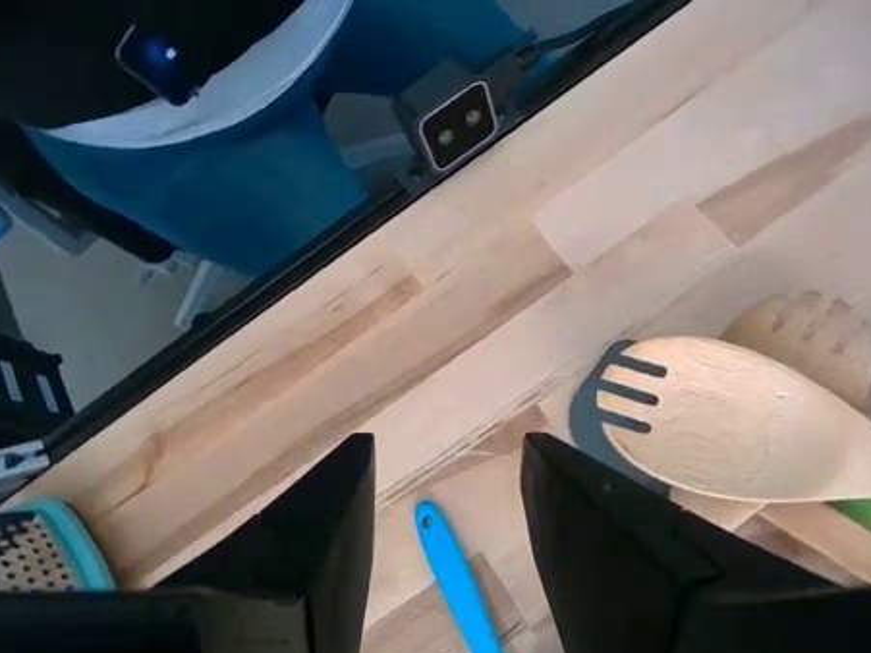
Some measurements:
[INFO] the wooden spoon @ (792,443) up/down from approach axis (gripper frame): Down: 2.5in
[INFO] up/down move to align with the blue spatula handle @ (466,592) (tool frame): Down: 6.0in
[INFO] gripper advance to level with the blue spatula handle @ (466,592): 5.4in
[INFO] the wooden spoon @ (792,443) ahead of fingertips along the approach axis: 4.8in
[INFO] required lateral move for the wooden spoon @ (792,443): Right
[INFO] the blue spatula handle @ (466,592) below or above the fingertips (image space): Below
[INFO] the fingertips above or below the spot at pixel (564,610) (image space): Above
